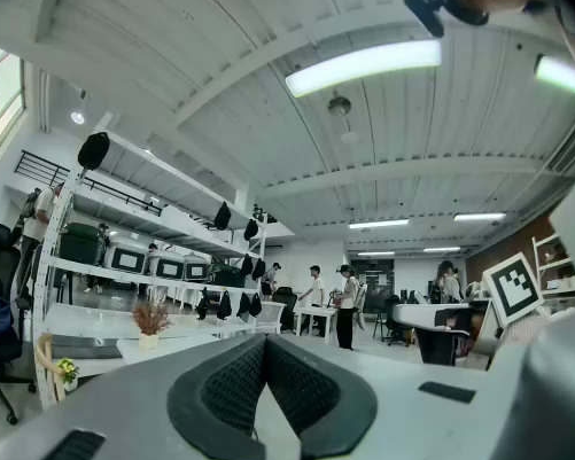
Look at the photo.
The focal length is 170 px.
What is the distance between the spot at (261, 199) and the spot at (220, 109), measured point to point?
A. 642 cm
B. 179 cm
C. 95 cm
D. 339 cm

B.

What is the distance between the camera and the spot at (220, 109)?
A. 57 cm
B. 98 cm
C. 171 cm
D. 297 cm

C.

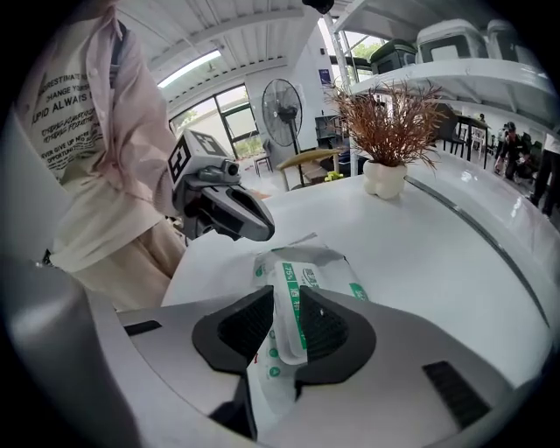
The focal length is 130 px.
What is the distance between the spot at (326, 326) and the spot at (199, 195), measured point to point?
A. 11 cm
B. 19 cm
C. 35 cm
D. 62 cm

B.

What is the distance between the camera and the spot at (326, 326)?
A. 7 cm
B. 2 cm
C. 1 cm
D. 3 cm

A.

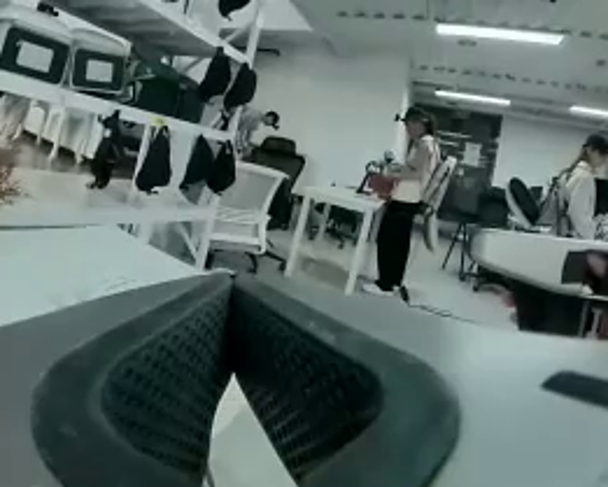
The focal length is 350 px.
What is the distance between the spot at (418, 159) and the spot at (276, 75), measured point to point?
A. 275 cm
B. 132 cm

A.

What is the distance between the camera and the spot at (10, 115)?
A. 174 cm
B. 294 cm
C. 103 cm

B.

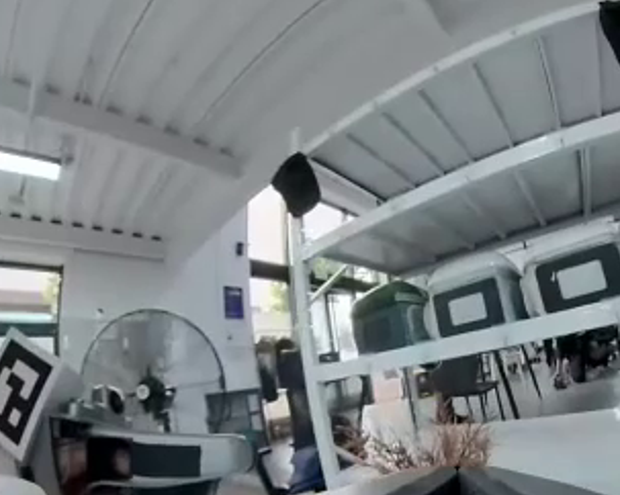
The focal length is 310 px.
What is the distance between the spot at (254, 240) and the spot at (328, 440), measured point to point?
A. 473 cm
B. 826 cm

A.

What is the distance between the camera and the spot at (254, 240)?
A. 551 cm
B. 1192 cm
C. 2577 cm

A.

